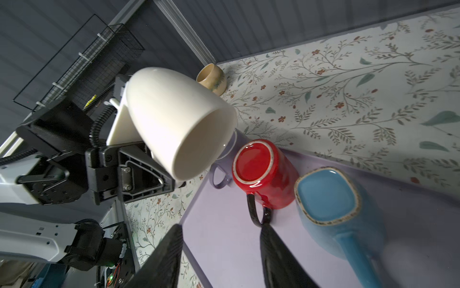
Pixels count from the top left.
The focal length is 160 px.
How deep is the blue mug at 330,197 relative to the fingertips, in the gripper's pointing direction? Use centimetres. 4.7 cm
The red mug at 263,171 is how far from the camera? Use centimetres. 22.5 cm
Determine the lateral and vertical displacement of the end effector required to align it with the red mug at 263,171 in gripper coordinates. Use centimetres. 6.1 cm to the right and 5.0 cm down
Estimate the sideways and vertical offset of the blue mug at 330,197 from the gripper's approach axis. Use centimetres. 10.2 cm to the right and 2.2 cm down
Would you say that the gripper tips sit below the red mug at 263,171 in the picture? yes
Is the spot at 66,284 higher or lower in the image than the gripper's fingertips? lower
